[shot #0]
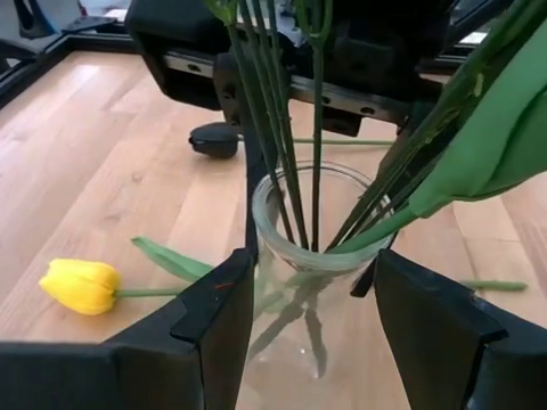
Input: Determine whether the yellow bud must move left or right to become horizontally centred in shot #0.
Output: right
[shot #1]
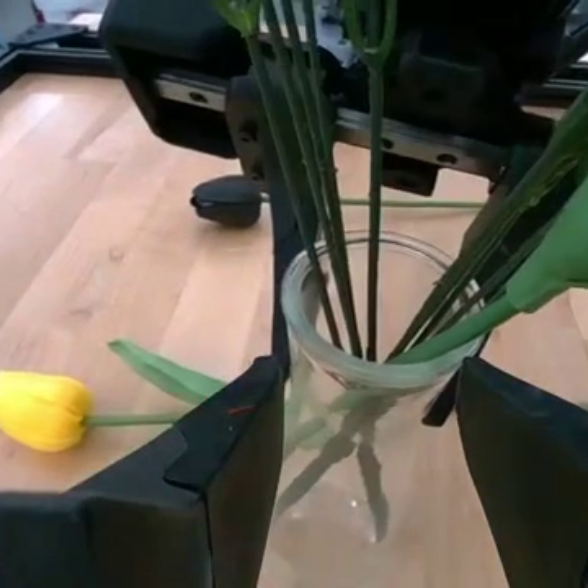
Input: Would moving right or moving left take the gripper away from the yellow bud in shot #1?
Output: right
